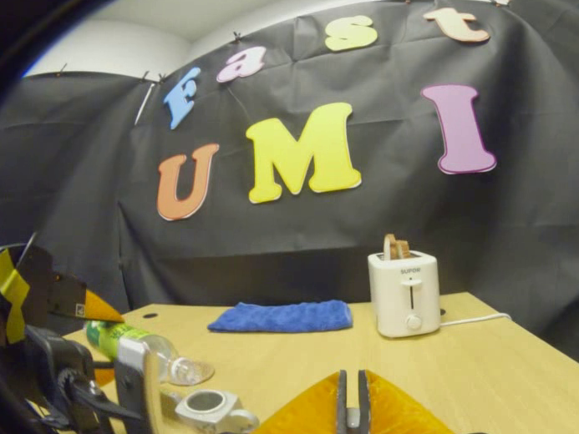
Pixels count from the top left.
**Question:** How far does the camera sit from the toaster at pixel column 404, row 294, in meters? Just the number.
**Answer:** 0.414

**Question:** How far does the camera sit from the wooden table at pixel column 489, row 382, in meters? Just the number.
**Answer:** 0.193

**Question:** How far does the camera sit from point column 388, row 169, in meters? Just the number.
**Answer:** 0.663

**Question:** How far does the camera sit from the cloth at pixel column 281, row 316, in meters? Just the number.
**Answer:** 0.606

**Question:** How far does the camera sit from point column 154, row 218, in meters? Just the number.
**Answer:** 1.029

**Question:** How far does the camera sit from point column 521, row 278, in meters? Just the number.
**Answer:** 0.464

